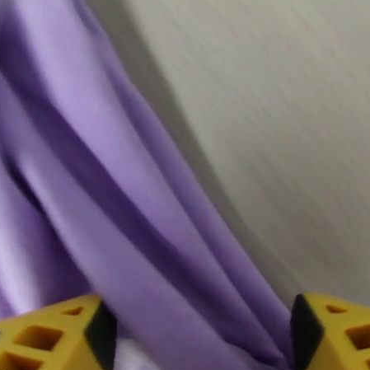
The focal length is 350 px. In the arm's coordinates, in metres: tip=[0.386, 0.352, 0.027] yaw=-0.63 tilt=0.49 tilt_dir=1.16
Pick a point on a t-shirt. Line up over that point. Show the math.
T-shirt: pixel (47, 174)
Spot straight below the gripper: (217, 313)
Offset right in the image ≈ -0.049 m
Offset up in the image ≈ 0.040 m
Image right, in the arm's axes = (cos(yaw), sin(yaw)) = (cos(-0.63), sin(-0.63)) = (0.808, -0.589)
Image up, in the arm's axes = (-sin(yaw), cos(yaw)) = (0.589, 0.808)
Move = offset right * image right + offset up * image up = -0.049 * (0.808, -0.589) + 0.040 * (0.589, 0.808) = (-0.016, 0.061) m
New position = tip + move = (0.386, 0.352) + (-0.016, 0.061) = (0.370, 0.413) m
Distance to move = sqrt((-0.016)^2 + 0.061^2) = 0.063 m
Lined up to begin with (within 0.02 m)? 0.063 >= 0.02, so no
